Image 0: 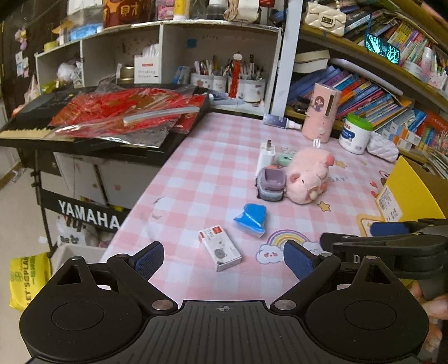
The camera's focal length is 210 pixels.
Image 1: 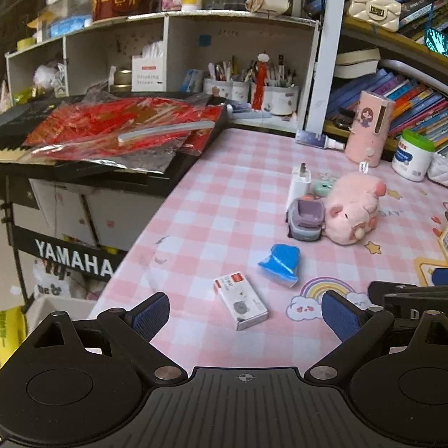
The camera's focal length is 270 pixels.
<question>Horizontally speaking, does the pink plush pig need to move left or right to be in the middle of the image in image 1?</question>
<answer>left</answer>
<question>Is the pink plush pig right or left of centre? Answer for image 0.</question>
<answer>right</answer>
